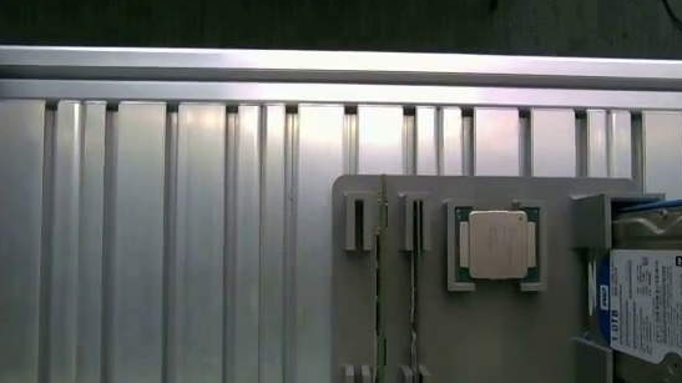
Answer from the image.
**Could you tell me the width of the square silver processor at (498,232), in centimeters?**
That'd be about 3.9 cm.

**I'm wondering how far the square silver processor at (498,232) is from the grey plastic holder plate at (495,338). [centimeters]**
Just about 7.0 cm.

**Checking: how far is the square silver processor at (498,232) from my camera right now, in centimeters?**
The depth is 31.1 cm.

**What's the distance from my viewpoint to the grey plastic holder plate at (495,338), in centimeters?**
32.1 cm from the camera.

